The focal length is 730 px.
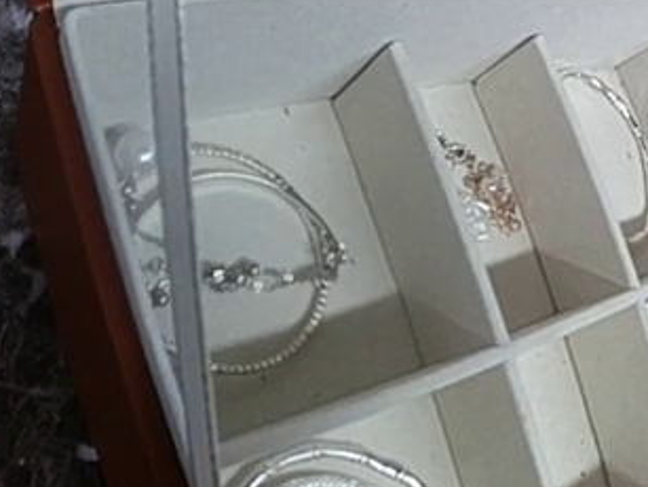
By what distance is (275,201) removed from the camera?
0.613 ft

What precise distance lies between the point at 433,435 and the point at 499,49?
113mm

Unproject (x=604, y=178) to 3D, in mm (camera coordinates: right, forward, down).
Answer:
(101, 248, -23)

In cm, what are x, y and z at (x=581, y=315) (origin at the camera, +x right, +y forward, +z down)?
(6.5, 17.5, 1.8)

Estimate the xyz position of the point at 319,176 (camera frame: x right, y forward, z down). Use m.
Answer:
(-0.001, 0.195, -0.018)

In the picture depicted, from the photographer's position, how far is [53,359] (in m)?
0.15

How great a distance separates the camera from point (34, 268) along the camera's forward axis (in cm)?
15.9

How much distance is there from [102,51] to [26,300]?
6.2 centimetres

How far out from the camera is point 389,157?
186 millimetres

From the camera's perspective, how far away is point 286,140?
0.19 m

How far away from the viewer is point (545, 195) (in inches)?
8.29

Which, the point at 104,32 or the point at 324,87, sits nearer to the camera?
the point at 104,32

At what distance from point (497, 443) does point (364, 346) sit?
4.3 cm

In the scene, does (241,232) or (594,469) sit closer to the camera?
(241,232)

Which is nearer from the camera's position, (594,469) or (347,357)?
(347,357)

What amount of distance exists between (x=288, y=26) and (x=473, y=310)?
0.255 feet

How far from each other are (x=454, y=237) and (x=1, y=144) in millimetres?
112

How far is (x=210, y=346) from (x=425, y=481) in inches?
2.69

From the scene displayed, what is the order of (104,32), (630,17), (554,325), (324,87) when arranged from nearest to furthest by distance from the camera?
(104,32) < (554,325) < (324,87) < (630,17)

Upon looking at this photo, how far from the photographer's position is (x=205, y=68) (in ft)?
0.52

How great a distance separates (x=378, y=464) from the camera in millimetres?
177

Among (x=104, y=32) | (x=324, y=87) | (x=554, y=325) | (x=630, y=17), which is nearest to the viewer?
(x=104, y=32)

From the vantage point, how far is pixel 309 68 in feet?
0.58
